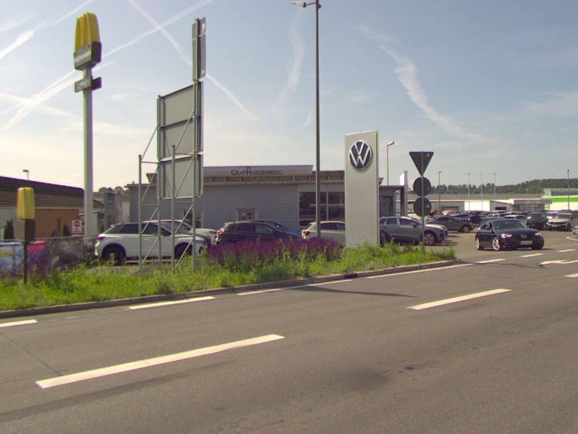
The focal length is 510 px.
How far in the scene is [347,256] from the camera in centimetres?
1521

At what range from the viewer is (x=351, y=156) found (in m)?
16.7

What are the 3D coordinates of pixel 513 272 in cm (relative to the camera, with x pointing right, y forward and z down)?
(557, 1269, 132)

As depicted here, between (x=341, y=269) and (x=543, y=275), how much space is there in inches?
186

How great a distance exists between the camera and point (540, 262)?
48.5 ft

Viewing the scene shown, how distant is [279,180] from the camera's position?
35598 millimetres

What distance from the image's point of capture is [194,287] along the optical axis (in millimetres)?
9647

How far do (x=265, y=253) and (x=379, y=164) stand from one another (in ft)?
17.6

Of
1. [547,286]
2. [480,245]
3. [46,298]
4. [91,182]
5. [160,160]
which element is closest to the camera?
[46,298]

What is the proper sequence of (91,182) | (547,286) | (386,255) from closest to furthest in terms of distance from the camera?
1. (547,286)
2. (386,255)
3. (91,182)

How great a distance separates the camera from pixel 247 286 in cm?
1013

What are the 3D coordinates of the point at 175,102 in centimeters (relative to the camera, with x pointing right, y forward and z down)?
(-267, 1197, -260)

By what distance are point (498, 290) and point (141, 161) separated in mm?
8364

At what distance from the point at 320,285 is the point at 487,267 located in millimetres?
5705

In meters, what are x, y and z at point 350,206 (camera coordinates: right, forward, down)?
(2.03, 16.79, -0.32)

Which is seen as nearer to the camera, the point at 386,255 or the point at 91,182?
the point at 386,255

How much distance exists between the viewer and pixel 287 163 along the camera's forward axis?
3004 cm

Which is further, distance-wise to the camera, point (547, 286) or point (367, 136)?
point (367, 136)

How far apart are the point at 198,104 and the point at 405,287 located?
18.9 ft

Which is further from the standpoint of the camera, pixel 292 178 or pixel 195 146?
pixel 292 178

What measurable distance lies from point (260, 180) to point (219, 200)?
2607 mm

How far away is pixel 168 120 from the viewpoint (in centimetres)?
1233

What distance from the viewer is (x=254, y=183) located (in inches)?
1155
